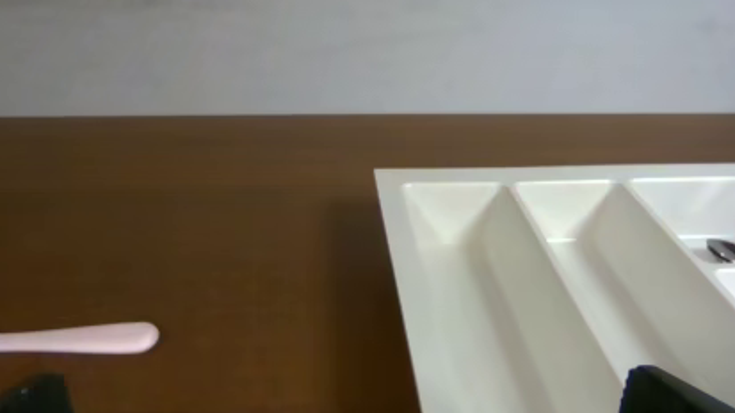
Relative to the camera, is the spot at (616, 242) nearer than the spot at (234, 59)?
Yes.
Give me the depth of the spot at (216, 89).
About 58.6 cm from the camera.
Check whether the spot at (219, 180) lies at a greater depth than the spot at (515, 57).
No.
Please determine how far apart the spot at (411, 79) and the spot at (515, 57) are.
Approximately 10.8 cm.
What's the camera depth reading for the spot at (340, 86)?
The camera is 59.6 cm from the spot at (340, 86).
